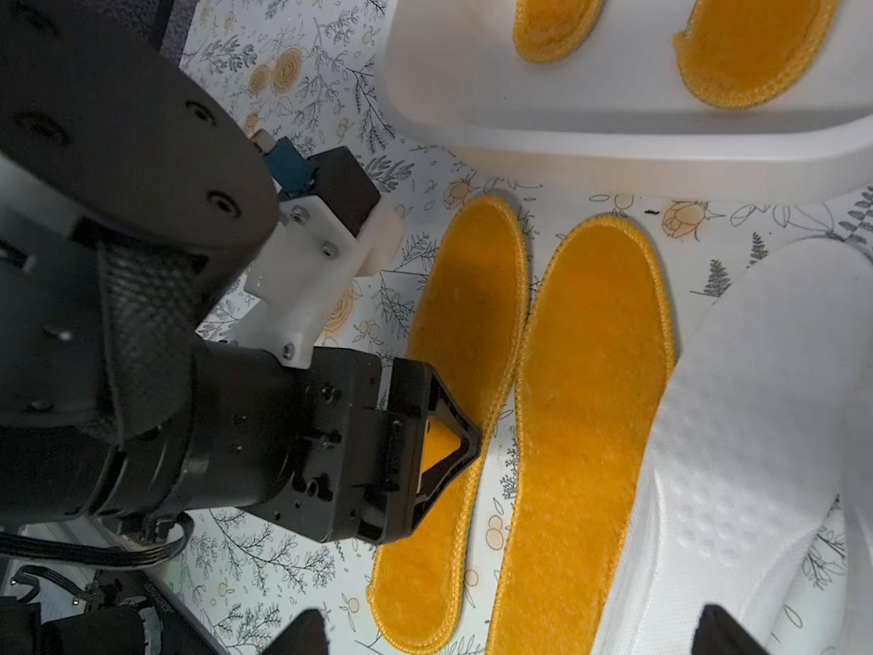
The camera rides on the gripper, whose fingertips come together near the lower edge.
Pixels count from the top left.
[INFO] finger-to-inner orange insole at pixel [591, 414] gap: 0.139 m
